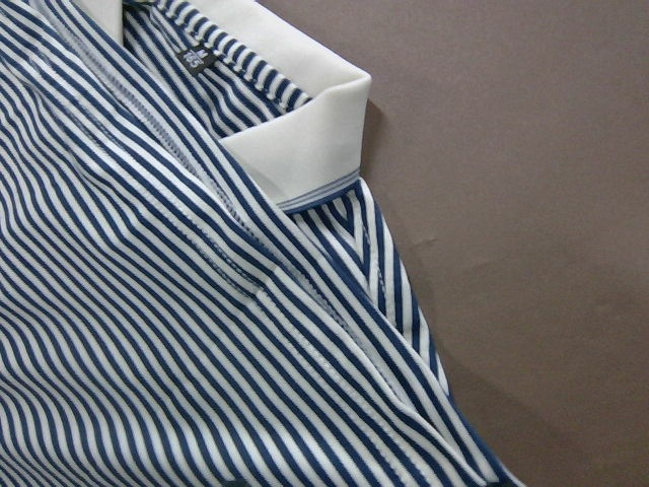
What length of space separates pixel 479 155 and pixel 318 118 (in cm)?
6.3

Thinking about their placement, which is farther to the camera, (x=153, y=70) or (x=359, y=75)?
(x=153, y=70)

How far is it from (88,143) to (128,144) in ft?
0.06

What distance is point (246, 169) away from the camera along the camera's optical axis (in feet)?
0.64

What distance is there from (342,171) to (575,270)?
0.09 m

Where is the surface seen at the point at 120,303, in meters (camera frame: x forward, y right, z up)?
(0.206, -0.090, -0.027)

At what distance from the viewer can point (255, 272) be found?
0.618 feet

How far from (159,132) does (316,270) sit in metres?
0.10

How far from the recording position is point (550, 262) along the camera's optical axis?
163 mm

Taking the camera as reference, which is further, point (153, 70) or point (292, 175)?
point (153, 70)

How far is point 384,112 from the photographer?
0.616ft

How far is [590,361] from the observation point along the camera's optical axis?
0.509 feet

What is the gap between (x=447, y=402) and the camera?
0.16 m

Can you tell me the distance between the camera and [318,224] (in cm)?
18.9

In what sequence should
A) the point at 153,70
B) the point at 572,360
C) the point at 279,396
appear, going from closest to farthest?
the point at 572,360, the point at 279,396, the point at 153,70

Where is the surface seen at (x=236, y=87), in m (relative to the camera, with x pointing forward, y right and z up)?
(0.205, -0.039, 0.067)

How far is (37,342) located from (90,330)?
0.03 m

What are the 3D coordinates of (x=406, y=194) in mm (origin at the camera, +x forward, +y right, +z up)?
(181, 31, 18)

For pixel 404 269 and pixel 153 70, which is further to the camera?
pixel 153 70

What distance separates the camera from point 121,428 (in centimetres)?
19.9

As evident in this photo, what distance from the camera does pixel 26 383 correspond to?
21.9 centimetres

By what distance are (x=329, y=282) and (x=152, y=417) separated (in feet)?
0.31

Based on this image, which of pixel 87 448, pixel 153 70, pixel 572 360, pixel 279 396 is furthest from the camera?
pixel 153 70
